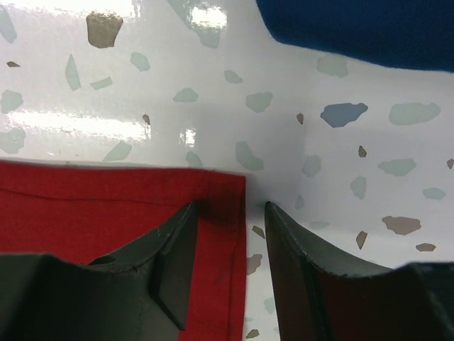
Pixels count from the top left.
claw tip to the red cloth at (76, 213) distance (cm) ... 9.1
